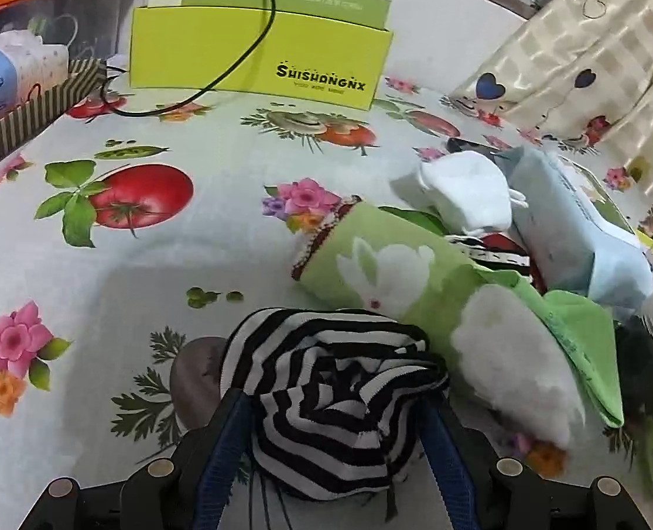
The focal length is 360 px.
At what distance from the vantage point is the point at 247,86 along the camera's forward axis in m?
0.345

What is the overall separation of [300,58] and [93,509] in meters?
0.384

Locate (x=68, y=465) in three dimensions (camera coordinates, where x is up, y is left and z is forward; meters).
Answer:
(-0.068, 0.093, 0.088)

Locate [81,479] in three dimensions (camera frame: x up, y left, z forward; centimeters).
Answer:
(-7.1, 8.6, 8.7)

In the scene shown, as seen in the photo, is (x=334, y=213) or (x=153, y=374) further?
(x=334, y=213)

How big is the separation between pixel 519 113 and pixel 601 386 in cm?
54.3

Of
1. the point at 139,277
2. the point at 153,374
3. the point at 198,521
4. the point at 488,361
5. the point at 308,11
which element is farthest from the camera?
the point at 308,11

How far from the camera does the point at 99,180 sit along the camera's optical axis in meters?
0.198

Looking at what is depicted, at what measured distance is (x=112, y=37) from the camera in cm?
41.6

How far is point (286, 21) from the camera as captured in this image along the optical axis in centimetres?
29.6

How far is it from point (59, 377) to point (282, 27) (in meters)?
0.344

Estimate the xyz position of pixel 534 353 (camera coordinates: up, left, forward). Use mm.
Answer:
(-27, -68, 101)

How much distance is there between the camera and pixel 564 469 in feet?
0.410

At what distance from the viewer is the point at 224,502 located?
0.076m

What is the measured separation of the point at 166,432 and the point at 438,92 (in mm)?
586

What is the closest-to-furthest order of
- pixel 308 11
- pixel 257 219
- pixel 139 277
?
1. pixel 139 277
2. pixel 257 219
3. pixel 308 11

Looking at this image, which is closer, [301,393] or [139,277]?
[301,393]

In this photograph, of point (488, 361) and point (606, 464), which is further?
point (606, 464)

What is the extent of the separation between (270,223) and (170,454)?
131 mm

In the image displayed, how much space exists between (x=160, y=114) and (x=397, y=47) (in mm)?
382

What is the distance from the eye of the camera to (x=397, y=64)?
1.629ft

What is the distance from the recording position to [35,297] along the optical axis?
0.131 metres

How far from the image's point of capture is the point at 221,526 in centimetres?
9.0
